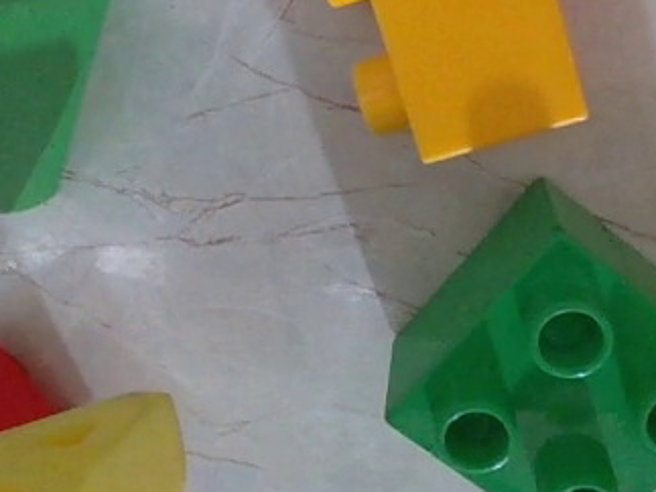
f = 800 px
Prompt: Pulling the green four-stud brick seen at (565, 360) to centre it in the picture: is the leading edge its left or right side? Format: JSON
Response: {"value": "left"}

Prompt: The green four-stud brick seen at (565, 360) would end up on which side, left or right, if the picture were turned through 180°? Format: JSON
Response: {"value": "left"}

